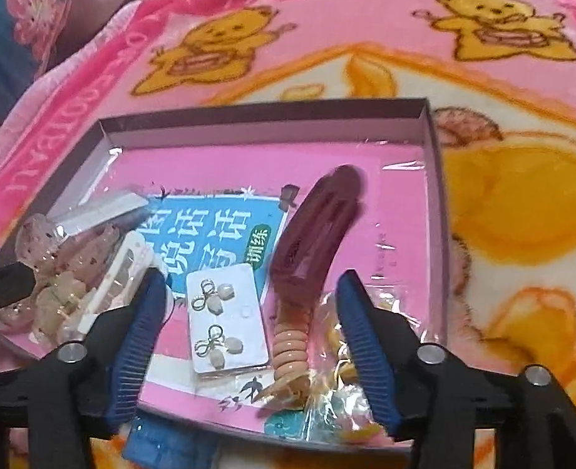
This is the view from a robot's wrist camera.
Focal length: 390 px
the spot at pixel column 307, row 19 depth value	45.3 centimeters
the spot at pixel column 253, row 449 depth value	17.1 centimeters
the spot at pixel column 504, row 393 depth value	7.4 centimeters
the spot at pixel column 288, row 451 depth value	16.8 centimeters
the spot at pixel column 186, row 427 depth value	16.1 centimeters
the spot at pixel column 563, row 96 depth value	27.3 centimeters
